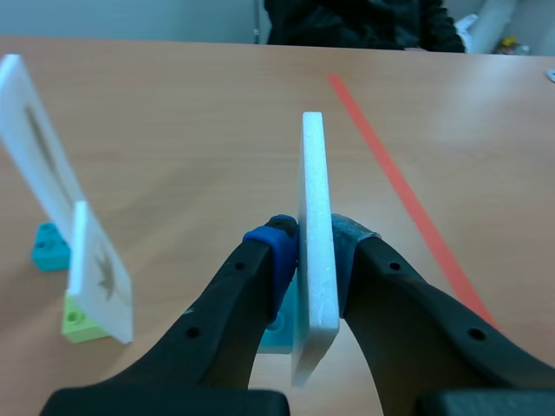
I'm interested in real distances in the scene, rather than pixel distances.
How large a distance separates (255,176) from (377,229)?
12.8 centimetres

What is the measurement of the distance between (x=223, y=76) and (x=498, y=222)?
36.7 cm

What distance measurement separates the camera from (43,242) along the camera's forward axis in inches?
9.44

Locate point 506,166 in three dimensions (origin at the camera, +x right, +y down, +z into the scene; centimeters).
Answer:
(26.7, -5.7, 40.0)

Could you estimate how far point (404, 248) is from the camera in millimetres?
307

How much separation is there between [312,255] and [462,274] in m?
0.244

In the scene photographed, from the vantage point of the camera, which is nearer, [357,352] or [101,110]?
[357,352]

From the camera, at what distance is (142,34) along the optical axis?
2.903 ft

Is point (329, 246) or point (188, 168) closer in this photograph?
point (329, 246)

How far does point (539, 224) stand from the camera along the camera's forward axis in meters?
0.348

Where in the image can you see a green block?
(81, 320)

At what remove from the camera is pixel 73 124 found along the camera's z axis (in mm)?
357

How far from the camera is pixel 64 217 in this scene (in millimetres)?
200

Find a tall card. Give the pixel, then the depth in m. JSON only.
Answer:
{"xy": [39, 156], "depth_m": 0.178}

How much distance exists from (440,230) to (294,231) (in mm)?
238

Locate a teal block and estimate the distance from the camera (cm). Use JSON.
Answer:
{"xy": [51, 245], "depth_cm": 23.9}

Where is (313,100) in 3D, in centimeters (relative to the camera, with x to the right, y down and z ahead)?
(4.2, -14.8, 43.8)

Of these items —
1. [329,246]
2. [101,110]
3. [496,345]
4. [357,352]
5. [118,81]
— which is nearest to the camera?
[496,345]

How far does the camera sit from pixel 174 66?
451 mm

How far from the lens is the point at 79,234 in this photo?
0.168 metres

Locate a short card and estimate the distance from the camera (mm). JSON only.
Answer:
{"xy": [100, 273], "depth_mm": 186}
